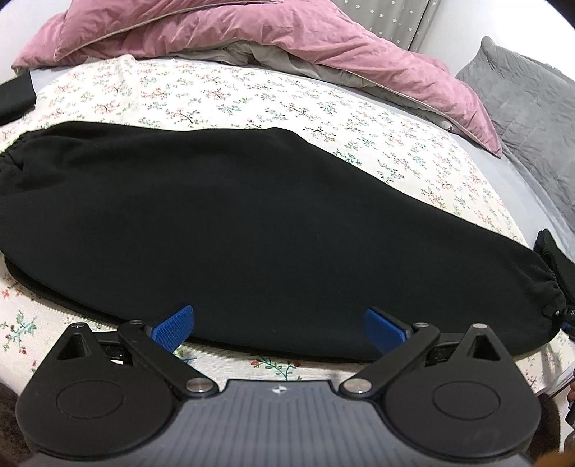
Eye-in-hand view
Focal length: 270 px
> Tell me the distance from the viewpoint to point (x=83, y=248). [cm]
Estimated at 17.4 cm.
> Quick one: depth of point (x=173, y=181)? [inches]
Depth: 9.2 in.
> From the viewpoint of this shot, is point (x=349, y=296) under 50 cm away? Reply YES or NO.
YES
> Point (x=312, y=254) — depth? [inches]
9.1 in from the camera.
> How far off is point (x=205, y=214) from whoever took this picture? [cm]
Roughly 22.4 cm.
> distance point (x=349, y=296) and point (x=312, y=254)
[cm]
Approximately 4.8 cm.
